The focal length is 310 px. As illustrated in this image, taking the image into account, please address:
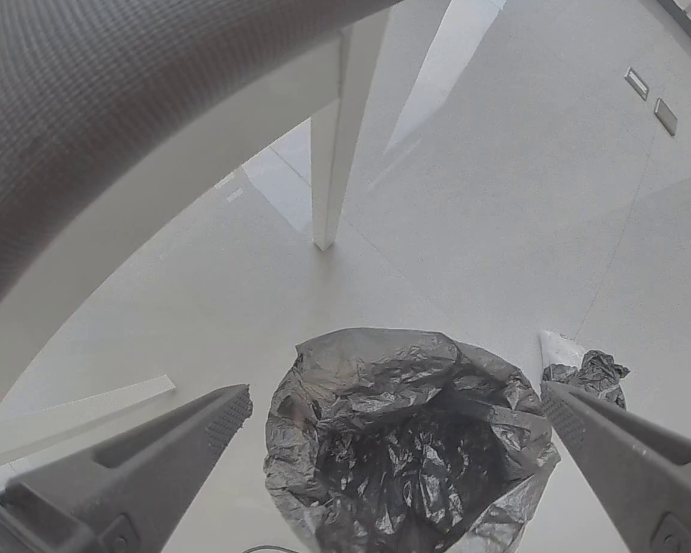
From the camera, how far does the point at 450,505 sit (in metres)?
0.262

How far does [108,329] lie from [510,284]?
69.3cm

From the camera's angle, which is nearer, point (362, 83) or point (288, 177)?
point (362, 83)

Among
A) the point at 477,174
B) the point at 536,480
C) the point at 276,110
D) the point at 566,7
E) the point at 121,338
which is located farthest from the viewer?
the point at 566,7

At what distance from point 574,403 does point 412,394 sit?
0.640 feet

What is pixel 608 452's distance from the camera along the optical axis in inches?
2.07

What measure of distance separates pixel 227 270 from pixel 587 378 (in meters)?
0.584

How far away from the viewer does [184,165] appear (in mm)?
106

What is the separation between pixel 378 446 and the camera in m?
0.298

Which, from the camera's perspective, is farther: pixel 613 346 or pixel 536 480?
pixel 613 346

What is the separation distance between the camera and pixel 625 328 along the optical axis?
533 mm

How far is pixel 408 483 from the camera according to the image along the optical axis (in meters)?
0.282

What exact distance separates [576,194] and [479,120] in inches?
11.04

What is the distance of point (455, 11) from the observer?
0.617 metres

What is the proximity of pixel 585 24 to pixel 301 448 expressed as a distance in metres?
1.429

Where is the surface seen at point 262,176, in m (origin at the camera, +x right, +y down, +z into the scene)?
(-0.144, -0.167, 0.507)

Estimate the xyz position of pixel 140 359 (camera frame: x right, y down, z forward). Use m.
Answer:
(-0.324, 0.136, 0.449)

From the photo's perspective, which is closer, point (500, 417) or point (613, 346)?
point (500, 417)

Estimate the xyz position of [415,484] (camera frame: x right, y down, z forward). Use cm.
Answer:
(6.5, 21.1, 28.0)

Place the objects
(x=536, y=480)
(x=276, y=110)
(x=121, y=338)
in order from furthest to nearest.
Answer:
1. (x=121, y=338)
2. (x=536, y=480)
3. (x=276, y=110)

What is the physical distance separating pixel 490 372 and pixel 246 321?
354mm

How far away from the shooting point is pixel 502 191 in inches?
21.55

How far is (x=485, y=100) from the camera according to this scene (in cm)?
57.8
